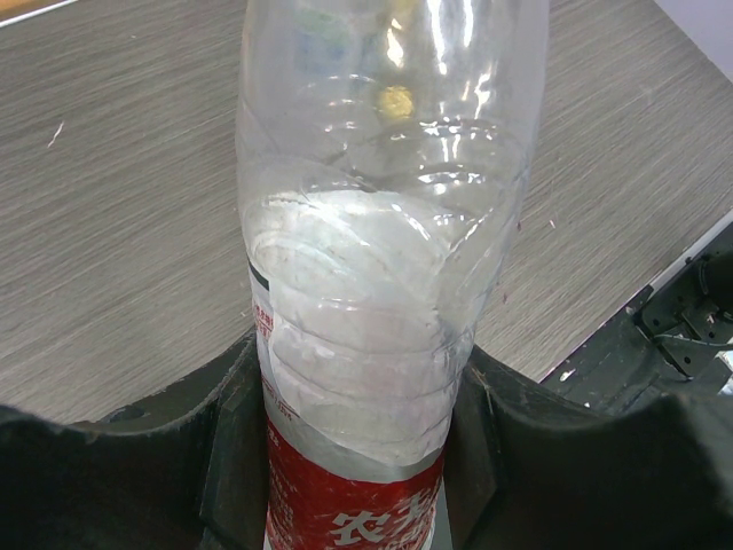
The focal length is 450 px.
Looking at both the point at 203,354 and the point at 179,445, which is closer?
the point at 179,445

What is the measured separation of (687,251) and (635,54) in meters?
0.250

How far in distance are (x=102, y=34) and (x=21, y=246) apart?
0.648ft

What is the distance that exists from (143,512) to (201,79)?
0.398 metres

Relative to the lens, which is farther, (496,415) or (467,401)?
(467,401)

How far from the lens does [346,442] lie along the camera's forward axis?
3.93 inches

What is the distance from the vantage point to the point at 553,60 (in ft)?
1.599

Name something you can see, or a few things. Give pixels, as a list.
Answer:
- bottle (367, 321)

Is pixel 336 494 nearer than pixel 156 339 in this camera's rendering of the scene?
Yes

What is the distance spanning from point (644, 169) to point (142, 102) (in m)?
0.483

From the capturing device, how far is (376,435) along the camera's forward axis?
100 mm

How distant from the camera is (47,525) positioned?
0.146 ft

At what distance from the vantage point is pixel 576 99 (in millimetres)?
475

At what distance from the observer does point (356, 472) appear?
0.101 meters

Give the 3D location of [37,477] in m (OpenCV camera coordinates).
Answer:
(-0.032, 0.019, 0.043)

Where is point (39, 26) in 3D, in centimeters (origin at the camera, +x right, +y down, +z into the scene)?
(-27.1, -20.7, 36.8)

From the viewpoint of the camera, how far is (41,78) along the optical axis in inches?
13.91

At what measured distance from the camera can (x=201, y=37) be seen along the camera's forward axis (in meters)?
0.399
